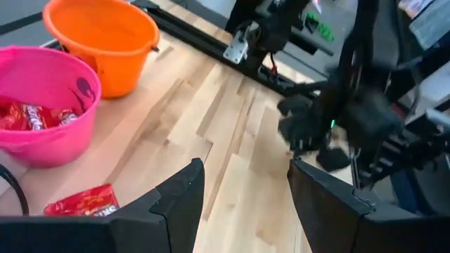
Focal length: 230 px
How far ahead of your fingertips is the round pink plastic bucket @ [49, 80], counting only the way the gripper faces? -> 24.9 centimeters.
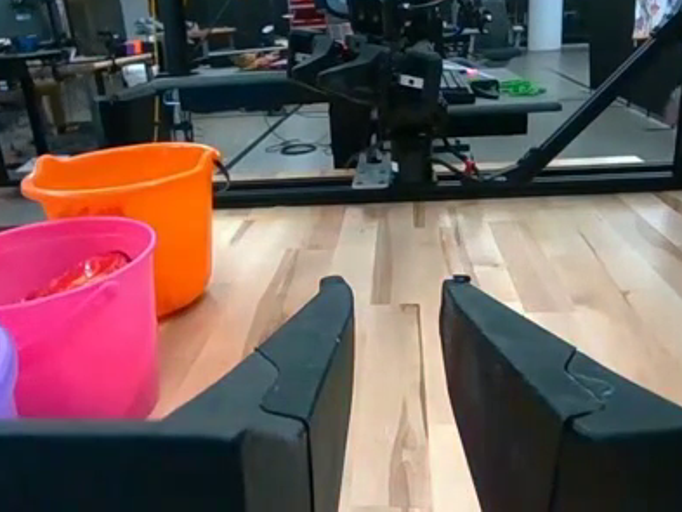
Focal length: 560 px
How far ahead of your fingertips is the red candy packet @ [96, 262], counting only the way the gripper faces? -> 28.4 centimeters.
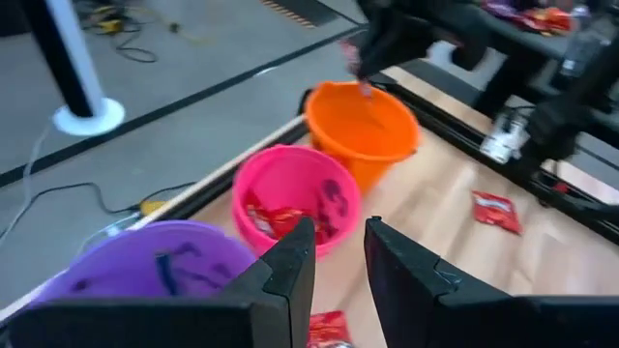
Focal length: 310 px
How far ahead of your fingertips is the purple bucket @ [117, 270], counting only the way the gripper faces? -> 13.8 centimeters.
